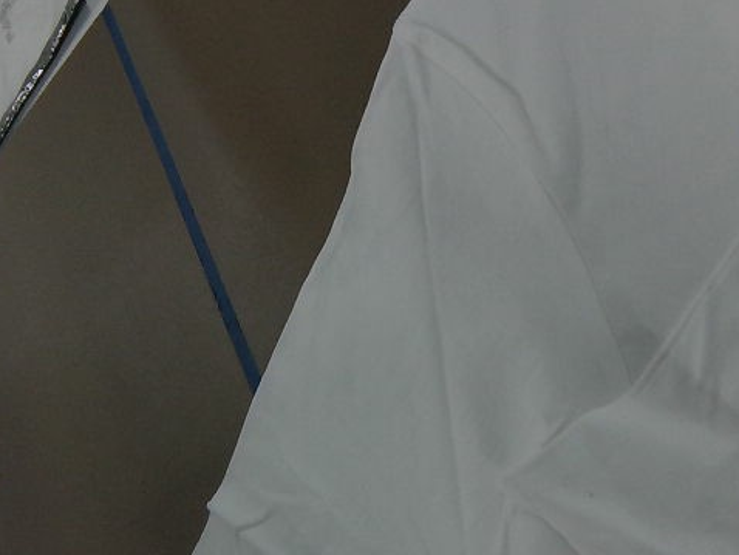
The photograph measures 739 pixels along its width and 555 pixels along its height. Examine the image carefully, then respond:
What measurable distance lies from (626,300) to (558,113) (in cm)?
8.5

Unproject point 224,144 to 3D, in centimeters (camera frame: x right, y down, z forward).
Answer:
(-8.5, -7.9, 42.7)

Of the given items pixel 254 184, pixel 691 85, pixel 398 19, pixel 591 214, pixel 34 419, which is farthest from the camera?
pixel 34 419

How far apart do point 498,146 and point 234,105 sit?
0.585 ft

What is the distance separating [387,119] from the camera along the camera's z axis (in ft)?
1.164

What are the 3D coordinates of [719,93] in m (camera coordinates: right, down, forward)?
(0.131, -0.069, 0.261)

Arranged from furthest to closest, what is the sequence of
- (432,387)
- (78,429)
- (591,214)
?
1. (78,429)
2. (432,387)
3. (591,214)

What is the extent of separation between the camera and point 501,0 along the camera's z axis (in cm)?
31.9

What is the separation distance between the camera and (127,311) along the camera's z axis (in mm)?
475

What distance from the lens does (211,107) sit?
0.436 metres

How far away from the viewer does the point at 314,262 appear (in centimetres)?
38.0

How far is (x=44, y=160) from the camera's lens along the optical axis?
54.7 centimetres

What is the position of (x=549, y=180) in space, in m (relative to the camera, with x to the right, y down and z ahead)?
(0.077, -0.042, 0.301)

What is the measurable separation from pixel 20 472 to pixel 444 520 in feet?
1.207

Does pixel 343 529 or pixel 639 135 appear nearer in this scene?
pixel 639 135

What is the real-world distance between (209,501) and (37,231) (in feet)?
0.851

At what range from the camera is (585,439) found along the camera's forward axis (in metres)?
0.286

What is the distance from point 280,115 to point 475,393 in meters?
0.191

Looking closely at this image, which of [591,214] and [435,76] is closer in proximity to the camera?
[591,214]

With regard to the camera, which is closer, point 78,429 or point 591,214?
point 591,214

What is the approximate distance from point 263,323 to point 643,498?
21.7cm

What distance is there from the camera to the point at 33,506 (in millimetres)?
532

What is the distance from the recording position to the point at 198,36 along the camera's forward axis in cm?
44.5
